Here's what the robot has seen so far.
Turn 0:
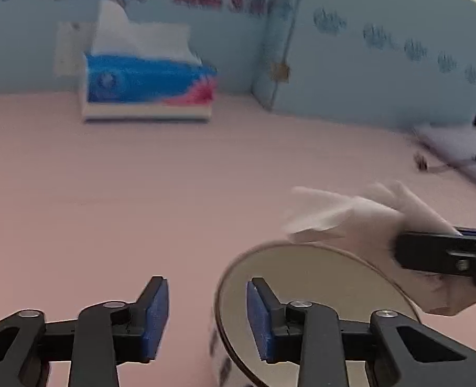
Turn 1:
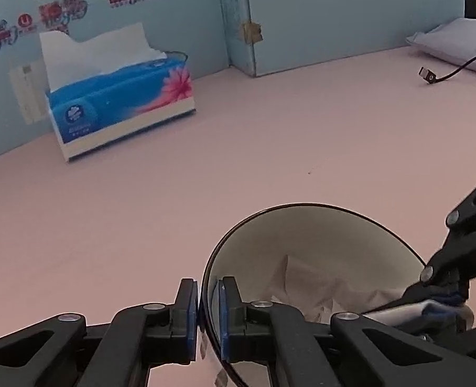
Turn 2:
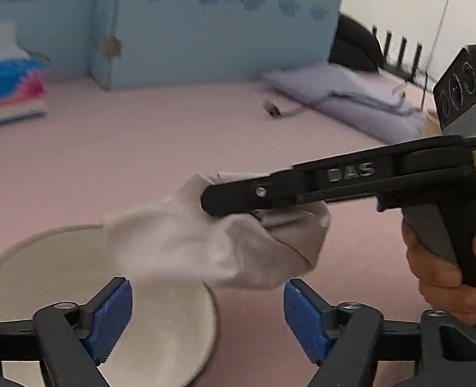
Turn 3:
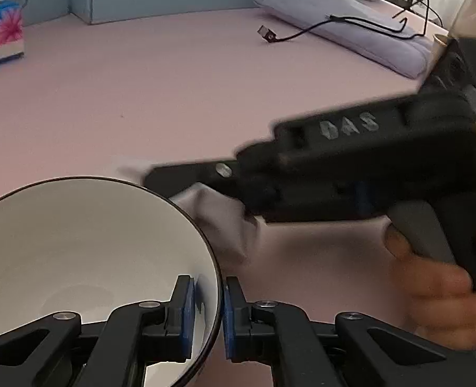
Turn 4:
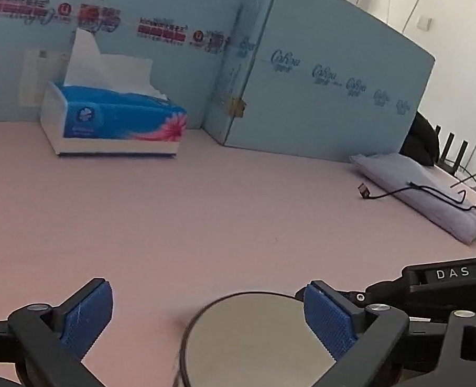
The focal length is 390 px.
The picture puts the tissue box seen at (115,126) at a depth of 41 cm.
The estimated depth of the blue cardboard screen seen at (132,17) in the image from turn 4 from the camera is 46 cm.
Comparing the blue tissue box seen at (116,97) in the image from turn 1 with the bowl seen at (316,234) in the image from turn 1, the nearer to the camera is the bowl.
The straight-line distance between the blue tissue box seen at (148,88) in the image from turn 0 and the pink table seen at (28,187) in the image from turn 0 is 18 cm.
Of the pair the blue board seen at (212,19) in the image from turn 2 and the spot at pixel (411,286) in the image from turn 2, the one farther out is the blue board seen at (212,19) in the image from turn 2.
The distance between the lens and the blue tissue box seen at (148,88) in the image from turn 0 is 42 cm.
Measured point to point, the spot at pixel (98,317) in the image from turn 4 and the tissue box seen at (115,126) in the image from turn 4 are 33 cm apart.
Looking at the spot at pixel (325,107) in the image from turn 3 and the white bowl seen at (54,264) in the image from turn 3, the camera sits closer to the white bowl seen at (54,264) in the image from turn 3.
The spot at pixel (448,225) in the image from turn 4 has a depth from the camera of 61 cm.
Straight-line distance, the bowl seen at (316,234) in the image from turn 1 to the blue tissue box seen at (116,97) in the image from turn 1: 27 cm.
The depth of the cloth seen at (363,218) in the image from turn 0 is 19 cm.
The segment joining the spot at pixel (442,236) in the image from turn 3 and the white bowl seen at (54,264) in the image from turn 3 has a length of 18 cm.
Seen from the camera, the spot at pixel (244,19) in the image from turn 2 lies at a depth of 60 cm.
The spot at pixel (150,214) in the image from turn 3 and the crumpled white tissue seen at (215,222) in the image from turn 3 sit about 3 cm from each other.
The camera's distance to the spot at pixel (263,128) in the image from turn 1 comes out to 40 cm.
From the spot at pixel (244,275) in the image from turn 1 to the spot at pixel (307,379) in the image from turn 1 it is 12 cm.
